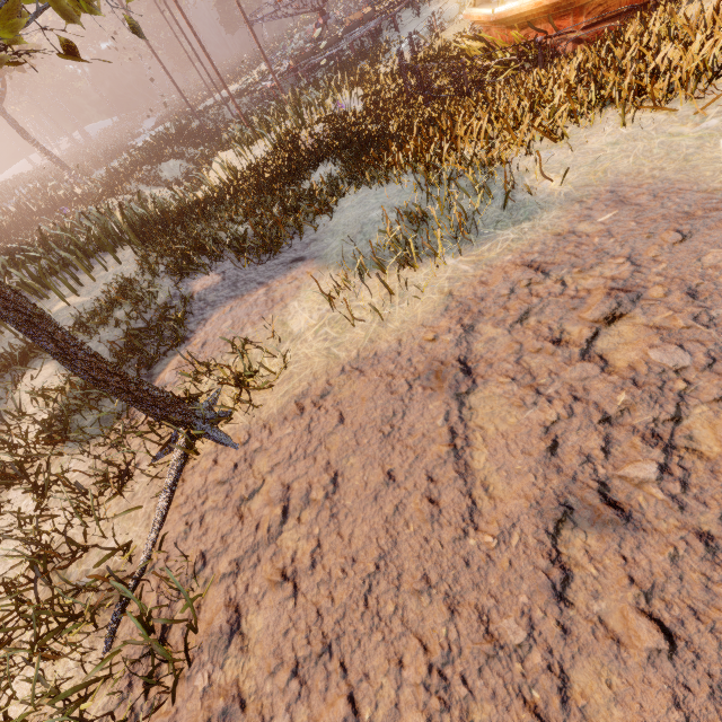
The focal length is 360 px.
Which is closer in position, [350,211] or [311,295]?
[311,295]

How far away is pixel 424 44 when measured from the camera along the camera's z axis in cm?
1523

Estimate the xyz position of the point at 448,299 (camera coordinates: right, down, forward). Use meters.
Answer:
(0.85, -0.60, 3.51)

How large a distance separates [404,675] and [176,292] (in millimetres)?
6261

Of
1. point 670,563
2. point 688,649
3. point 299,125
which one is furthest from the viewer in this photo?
point 299,125

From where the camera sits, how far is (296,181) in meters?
10.6

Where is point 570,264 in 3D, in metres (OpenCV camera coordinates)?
(1.83, -0.84, 3.15)

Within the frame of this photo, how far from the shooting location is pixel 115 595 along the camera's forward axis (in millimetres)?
2838

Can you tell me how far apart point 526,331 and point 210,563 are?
3047 mm

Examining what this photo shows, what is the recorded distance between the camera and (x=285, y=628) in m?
2.25

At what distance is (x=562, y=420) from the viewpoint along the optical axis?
2363 millimetres

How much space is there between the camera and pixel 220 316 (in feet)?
16.9

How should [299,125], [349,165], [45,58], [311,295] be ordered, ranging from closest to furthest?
[311,295] → [349,165] → [299,125] → [45,58]

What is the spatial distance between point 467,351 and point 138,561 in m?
3.23

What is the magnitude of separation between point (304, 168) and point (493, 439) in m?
10.0

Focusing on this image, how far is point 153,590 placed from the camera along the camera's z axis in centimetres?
260

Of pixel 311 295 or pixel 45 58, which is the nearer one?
pixel 311 295

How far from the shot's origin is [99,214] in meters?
10.0

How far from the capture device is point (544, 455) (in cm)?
227

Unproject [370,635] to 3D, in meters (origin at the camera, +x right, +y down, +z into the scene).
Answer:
(0.05, 1.56, 2.05)

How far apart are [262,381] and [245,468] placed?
0.96 metres

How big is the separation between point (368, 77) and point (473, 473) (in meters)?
19.3
